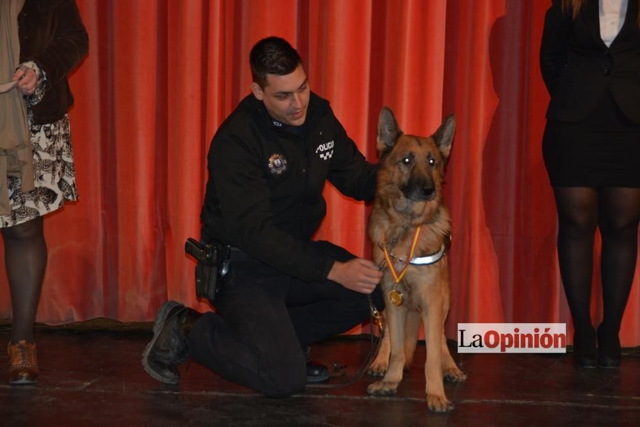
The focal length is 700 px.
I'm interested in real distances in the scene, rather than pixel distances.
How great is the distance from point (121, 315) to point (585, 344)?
2.62 meters

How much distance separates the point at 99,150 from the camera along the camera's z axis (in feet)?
13.9

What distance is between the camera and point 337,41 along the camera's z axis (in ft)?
12.8

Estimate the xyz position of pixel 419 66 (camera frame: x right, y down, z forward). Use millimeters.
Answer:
(555, -818, 3898)

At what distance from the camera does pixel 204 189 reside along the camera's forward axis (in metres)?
4.17

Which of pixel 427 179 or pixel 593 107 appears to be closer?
pixel 427 179

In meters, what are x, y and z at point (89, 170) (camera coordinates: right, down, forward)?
(-1.40, -0.26, 4.24)

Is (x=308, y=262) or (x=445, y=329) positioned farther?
(x=445, y=329)

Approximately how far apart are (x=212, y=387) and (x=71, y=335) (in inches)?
54.7

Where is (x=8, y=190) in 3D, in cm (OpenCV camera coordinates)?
(-127, -9, 284)

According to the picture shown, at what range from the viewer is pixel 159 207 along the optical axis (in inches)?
166

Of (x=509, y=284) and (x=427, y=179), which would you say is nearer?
(x=427, y=179)

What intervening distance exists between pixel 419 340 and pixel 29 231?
86.0 inches

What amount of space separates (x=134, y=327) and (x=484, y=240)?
6.98 feet

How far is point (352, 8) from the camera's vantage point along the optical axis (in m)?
3.90

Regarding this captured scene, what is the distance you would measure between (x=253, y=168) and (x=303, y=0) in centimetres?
162

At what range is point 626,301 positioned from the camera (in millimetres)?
3594

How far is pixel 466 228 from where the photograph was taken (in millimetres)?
3926

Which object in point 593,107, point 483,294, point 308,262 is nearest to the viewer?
point 308,262

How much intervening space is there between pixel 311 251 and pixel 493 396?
3.33 feet

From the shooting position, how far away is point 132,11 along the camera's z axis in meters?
4.13

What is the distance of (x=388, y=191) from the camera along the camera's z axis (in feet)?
9.58

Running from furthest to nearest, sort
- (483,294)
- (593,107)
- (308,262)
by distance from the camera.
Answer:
(483,294) → (593,107) → (308,262)
